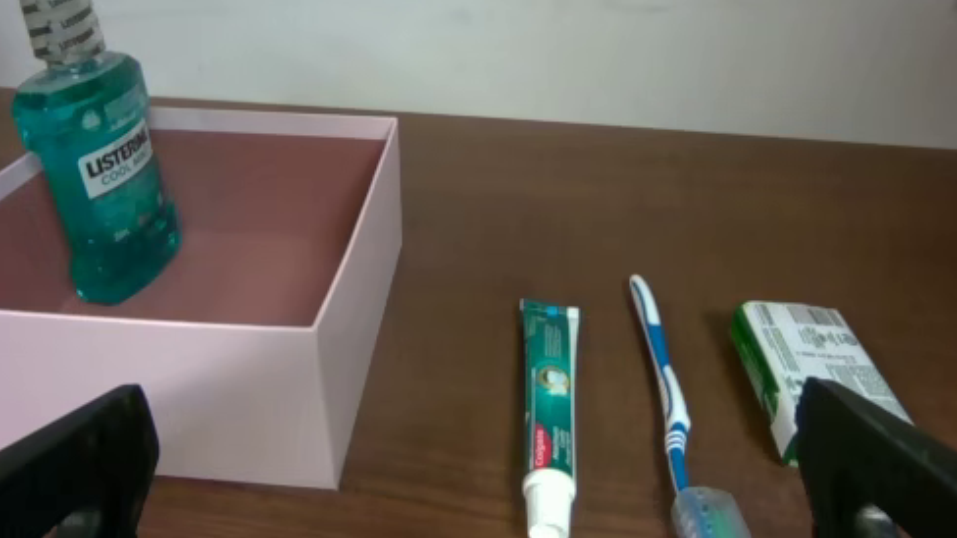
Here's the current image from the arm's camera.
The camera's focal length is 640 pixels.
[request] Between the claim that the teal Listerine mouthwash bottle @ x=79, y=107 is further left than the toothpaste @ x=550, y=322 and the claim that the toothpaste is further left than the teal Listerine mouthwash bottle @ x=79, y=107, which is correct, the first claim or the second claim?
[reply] The first claim
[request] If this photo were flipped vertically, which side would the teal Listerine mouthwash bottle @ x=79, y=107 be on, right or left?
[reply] Left
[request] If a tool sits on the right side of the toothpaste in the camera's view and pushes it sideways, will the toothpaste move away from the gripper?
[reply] No
